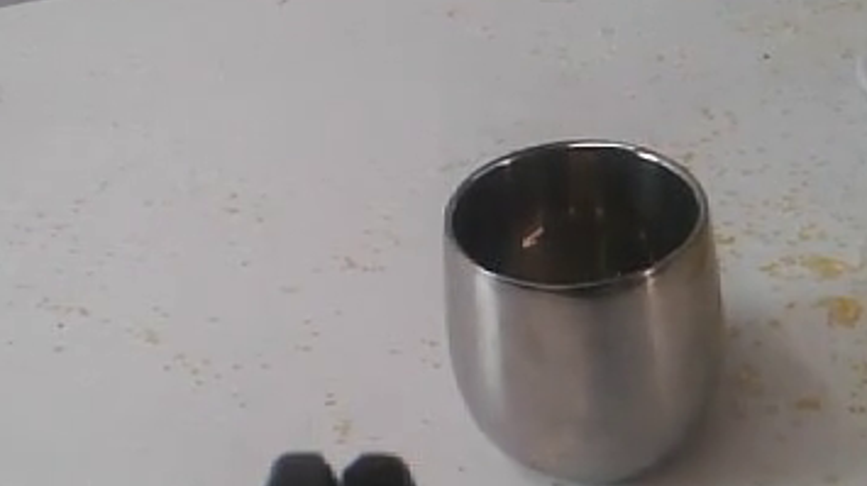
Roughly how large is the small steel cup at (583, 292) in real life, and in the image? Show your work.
Real size ~ 9.1 cm
Edges: (574, 141), (595, 483)
Size in pixels = sqrt((595 - 574)**2 + (483 - 141)**2) = 343 px
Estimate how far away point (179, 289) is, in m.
0.433
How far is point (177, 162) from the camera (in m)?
0.515
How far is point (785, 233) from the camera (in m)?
0.401
